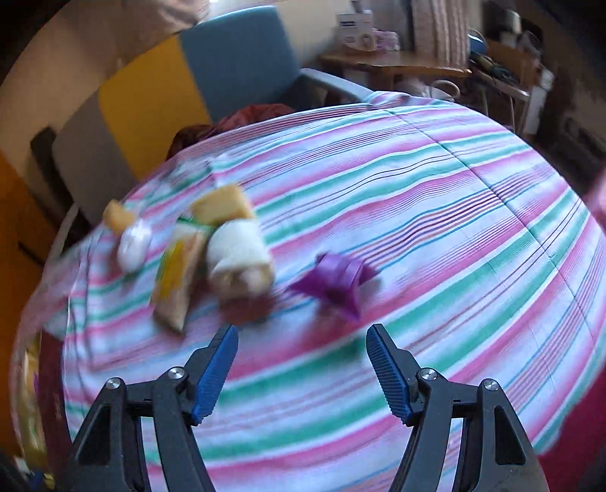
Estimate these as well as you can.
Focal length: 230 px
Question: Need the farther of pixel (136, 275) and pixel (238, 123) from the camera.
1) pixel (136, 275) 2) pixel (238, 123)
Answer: 2) pixel (238, 123)

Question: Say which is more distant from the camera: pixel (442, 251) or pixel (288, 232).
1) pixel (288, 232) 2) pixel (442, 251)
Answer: 1) pixel (288, 232)

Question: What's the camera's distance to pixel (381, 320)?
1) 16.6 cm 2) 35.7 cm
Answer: 1) 16.6 cm

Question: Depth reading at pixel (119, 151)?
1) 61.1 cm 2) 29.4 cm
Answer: 1) 61.1 cm

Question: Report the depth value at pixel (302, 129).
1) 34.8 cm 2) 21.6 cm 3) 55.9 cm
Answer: 1) 34.8 cm

